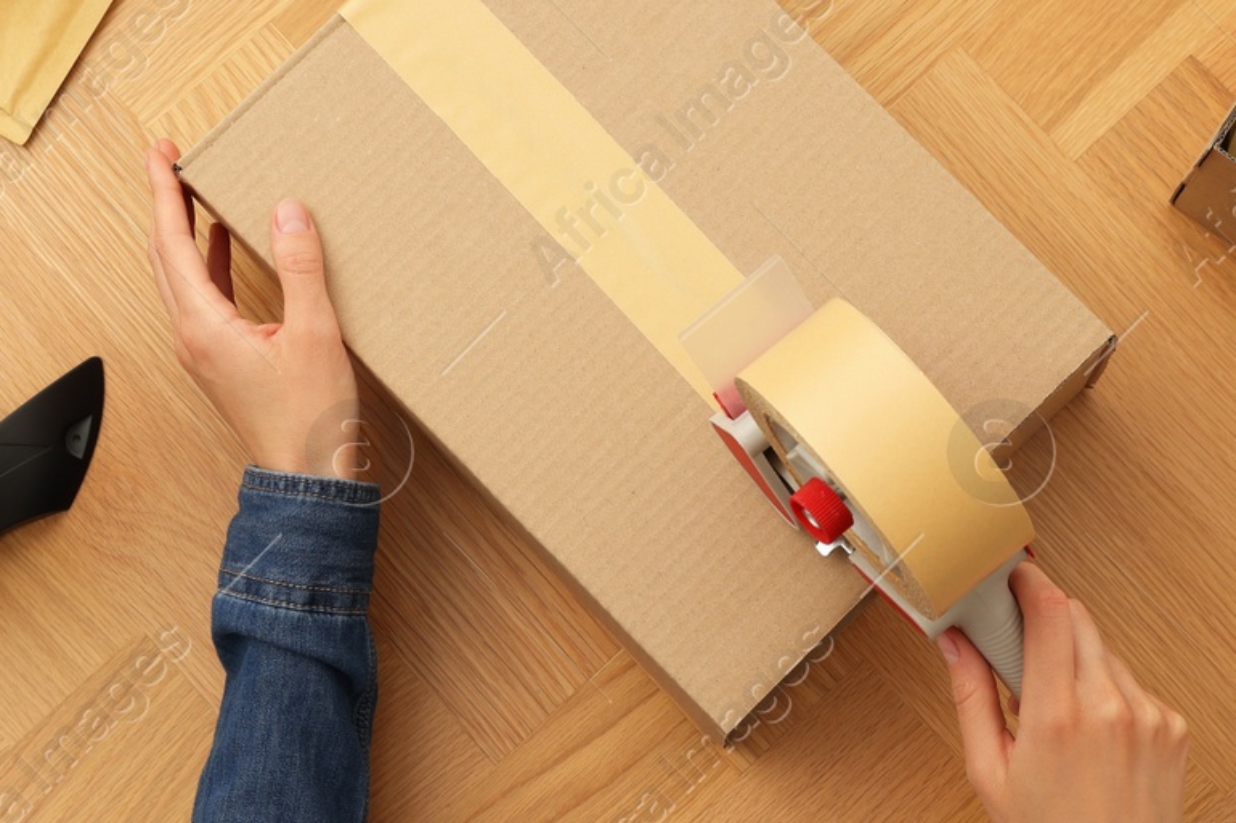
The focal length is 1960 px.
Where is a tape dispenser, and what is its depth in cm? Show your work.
Location: (867, 458)
Edge pixels: (723, 299), (1021, 648)
Size in pixels = √((1021 − 723)² + (648 − 299)²) = 459 px
Physical size ≈ 17.4 cm
Distance = focal length × physical size / size in pixels = 1960 × 17.4 / 459 = 74.3 cm
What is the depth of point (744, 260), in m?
0.830
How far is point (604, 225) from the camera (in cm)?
83.0
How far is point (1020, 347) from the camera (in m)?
0.828
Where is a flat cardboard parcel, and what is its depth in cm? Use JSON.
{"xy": [561, 329], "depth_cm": 82.8}
